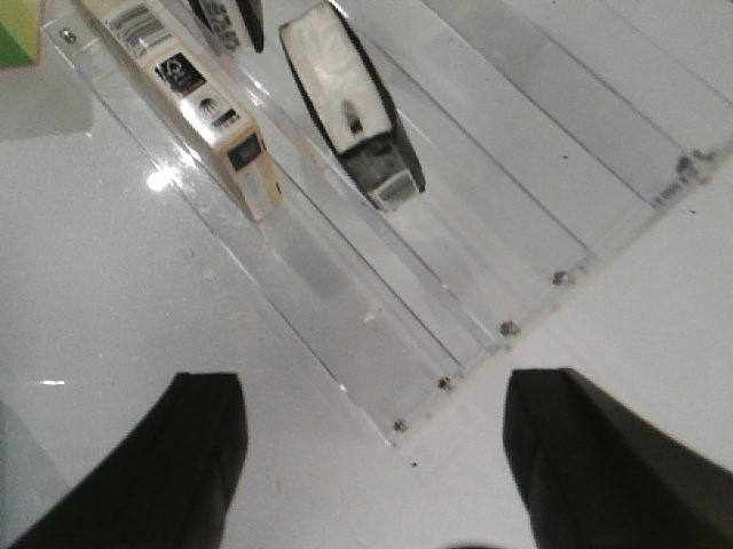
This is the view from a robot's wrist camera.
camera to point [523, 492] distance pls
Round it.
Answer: 10cm.
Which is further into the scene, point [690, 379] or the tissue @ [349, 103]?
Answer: Point [690, 379].
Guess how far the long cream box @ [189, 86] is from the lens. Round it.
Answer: 26cm.
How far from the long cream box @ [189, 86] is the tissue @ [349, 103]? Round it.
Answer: 11cm.
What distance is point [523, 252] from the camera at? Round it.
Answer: 33cm.
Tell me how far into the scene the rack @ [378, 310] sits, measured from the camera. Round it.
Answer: 32cm.
